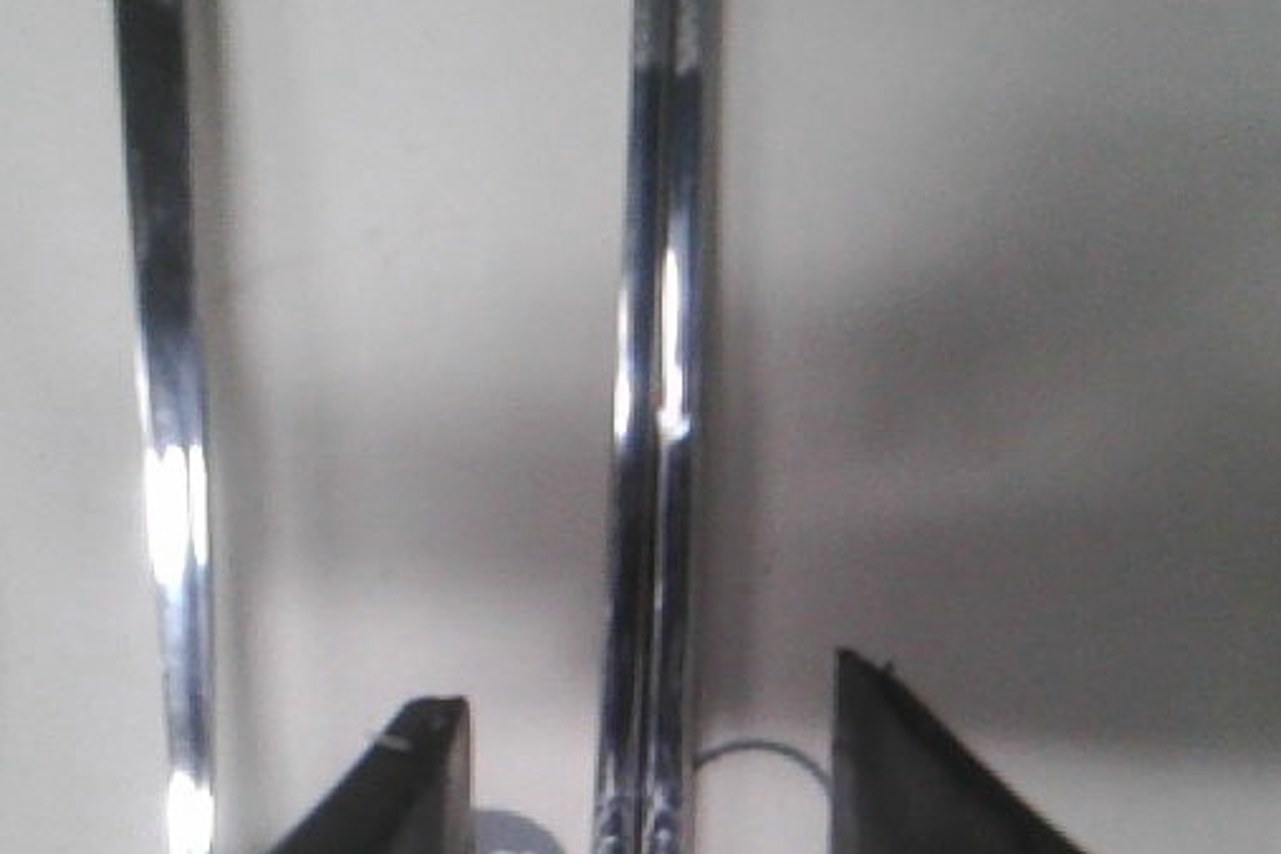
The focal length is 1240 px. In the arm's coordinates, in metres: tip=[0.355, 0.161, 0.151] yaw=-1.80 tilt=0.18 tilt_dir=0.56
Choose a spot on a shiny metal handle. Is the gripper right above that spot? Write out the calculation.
Shiny metal handle: pixel (645, 774)
Spot straight below the gripper: (697, 642)
Offset right in the picture ≈ -0.007 m
Offset up in the picture ≈ -0.017 m
Picture right, in the arm's axes = (cos(yaw), sin(yaw)) = (cos(-1.80), sin(-1.80)) = (-0.227, -0.974)
Picture up, in the arm's axes = (-sin(yaw), cos(yaw)) = (0.974, -0.227)
Move = offset right × picture right + offset up × picture up = -0.007 × (-0.227, -0.974) + (-0.017) × (0.974, -0.227) = (-0.015, 0.011) m
Target = tip + move = (0.355, 0.161) + (-0.015, 0.011) = (0.340, 0.172) m
Length of the move = √((-0.015)² + 0.011²) = 0.019 m
Lined up (within 0.02 m)? 0.019 < 0.02, so yes
